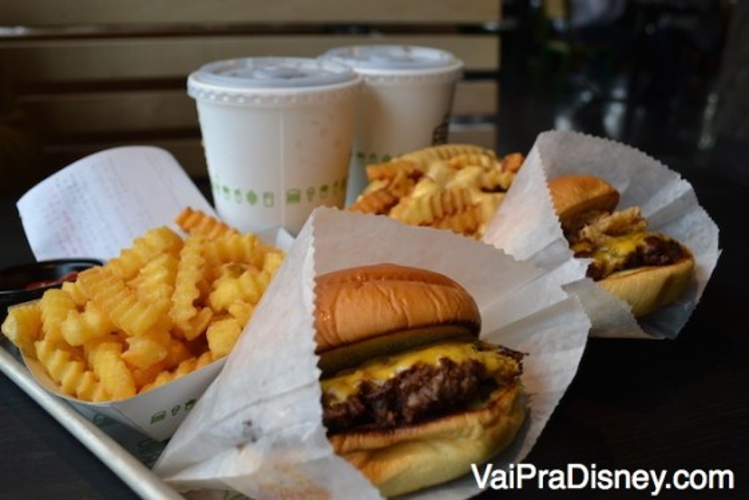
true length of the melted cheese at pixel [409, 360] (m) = 0.085
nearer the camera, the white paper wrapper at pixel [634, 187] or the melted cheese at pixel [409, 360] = melted cheese
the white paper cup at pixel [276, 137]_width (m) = 0.091
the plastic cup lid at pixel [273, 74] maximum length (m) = 0.101
